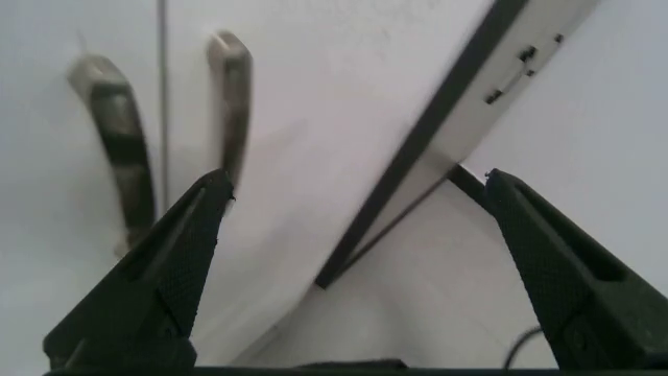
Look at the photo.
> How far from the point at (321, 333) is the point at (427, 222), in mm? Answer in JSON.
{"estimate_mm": 598}
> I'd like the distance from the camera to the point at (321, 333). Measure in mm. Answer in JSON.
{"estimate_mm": 864}
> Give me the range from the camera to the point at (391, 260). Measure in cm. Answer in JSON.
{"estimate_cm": 109.8}
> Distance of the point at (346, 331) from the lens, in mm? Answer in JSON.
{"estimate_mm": 888}
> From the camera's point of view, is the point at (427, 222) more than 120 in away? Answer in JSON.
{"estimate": false}
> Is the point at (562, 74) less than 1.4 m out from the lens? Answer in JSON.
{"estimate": true}
